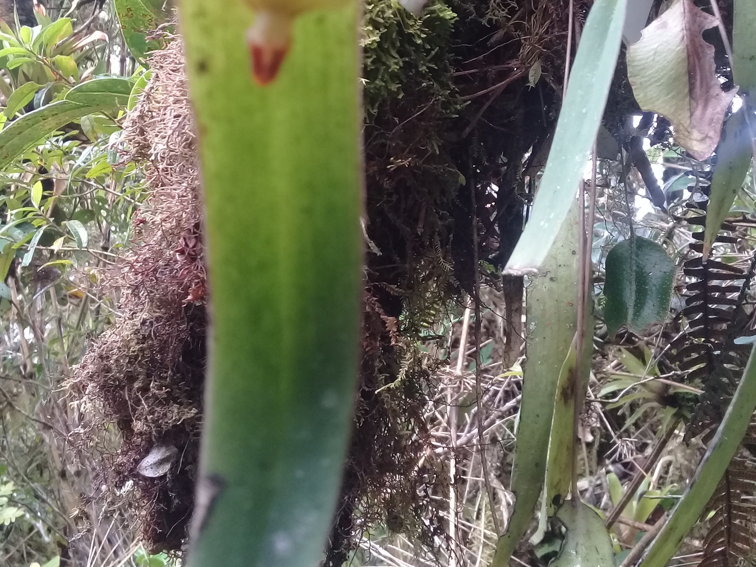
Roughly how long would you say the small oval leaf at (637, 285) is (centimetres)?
6 cm

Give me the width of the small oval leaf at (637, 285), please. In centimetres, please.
4 cm

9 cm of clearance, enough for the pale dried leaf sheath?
yes

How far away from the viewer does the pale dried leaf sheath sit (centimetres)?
40 cm

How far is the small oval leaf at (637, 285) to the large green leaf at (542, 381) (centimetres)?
11 cm

